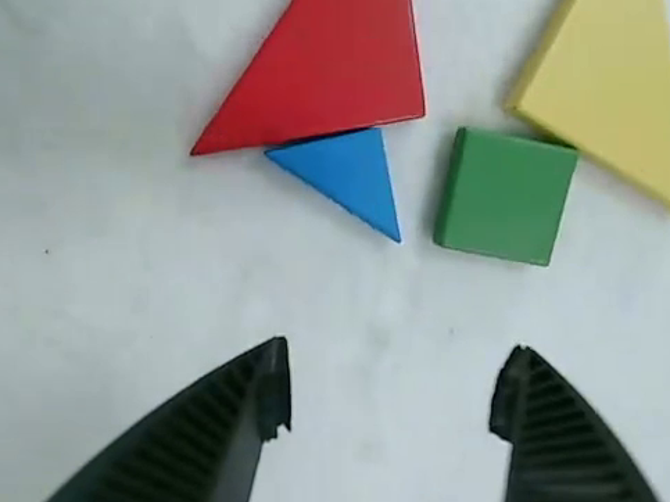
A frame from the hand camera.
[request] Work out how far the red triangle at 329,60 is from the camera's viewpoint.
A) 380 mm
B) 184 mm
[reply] B)
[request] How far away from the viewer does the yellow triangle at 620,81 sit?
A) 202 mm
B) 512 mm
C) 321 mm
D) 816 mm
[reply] A)
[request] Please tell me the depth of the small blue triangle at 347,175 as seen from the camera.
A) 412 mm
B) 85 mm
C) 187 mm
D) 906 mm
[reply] C)
